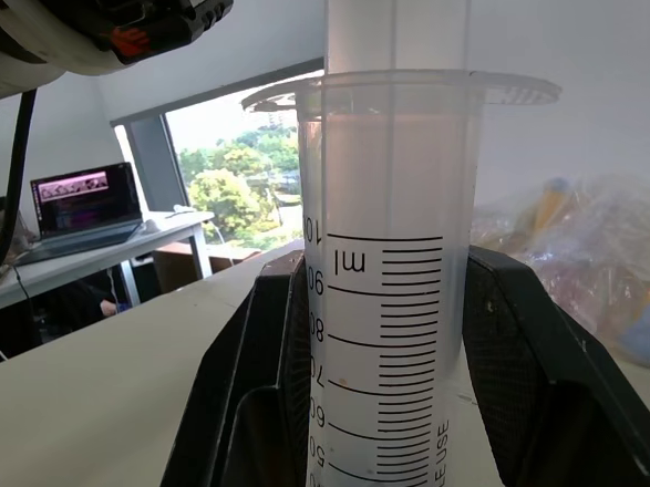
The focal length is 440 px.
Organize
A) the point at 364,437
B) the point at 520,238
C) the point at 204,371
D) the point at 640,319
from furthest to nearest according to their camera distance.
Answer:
the point at 520,238 > the point at 640,319 > the point at 364,437 > the point at 204,371

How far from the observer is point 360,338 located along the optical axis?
82 millimetres

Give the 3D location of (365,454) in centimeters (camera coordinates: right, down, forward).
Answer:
(0.8, 4.2, 8.7)

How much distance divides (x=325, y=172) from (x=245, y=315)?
2.9 cm

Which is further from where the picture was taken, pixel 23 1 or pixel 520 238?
pixel 520 238

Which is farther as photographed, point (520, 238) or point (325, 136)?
point (520, 238)

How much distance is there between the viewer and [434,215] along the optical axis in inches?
3.05

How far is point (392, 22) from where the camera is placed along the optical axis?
75 mm

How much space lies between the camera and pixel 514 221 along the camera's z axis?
1.494ft

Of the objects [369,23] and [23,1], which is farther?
[23,1]

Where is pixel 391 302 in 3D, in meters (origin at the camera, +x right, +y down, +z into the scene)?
(0.012, 0.011, 0.079)

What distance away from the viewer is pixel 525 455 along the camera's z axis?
0.210 feet

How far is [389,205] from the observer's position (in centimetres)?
7.5

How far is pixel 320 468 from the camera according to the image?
0.093 metres

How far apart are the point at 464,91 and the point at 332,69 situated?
2.4cm

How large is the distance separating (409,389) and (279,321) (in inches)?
1.21

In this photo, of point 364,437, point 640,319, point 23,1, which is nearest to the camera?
point 364,437

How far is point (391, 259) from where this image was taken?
0.077 m

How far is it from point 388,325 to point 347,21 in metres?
0.055

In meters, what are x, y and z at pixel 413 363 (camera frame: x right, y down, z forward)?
(0.017, 0.023, 0.082)

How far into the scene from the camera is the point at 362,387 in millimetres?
84
